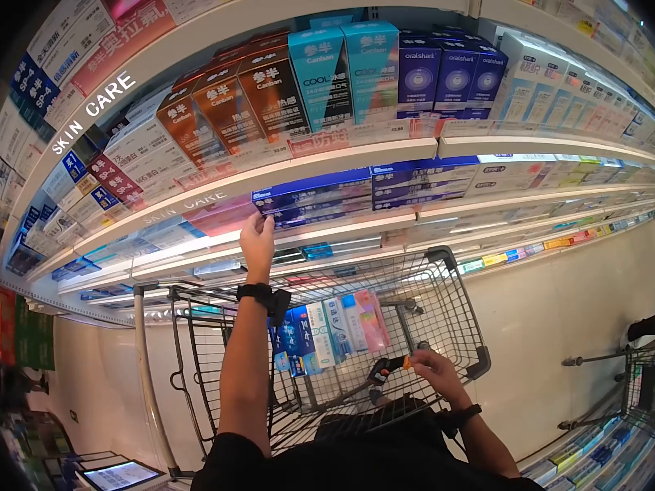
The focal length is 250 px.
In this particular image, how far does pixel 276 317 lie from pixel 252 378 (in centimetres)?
13.6

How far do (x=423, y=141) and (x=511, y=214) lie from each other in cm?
58.6

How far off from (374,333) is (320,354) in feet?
0.586

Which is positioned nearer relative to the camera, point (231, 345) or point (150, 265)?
point (231, 345)

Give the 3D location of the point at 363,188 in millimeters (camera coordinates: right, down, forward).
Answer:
(66, -107, 455)

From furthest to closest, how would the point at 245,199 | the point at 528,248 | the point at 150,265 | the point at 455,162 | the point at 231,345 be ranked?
the point at 528,248 → the point at 150,265 → the point at 245,199 → the point at 455,162 → the point at 231,345

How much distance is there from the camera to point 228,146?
32.4cm

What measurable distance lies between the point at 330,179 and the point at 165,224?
1.450ft

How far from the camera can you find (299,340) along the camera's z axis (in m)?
0.771

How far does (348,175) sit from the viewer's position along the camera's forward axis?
0.432 metres

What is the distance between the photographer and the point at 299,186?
439 mm

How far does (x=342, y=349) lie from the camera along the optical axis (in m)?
0.735

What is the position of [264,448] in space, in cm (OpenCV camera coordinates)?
(-7.9, 24.4, 22.4)

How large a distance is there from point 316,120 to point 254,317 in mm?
307

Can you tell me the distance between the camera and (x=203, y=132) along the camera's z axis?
0.949 ft

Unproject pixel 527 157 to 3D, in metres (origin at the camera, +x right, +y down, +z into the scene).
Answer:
(0.439, -0.202, 0.402)

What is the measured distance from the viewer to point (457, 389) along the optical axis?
37.8 cm

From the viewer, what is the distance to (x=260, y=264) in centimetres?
42.4

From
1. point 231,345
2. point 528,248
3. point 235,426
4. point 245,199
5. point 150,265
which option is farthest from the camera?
point 528,248

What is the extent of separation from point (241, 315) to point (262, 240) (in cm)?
13.8

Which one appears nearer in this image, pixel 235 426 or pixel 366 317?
pixel 235 426

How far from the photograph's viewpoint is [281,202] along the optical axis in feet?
1.548

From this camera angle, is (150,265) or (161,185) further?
(150,265)
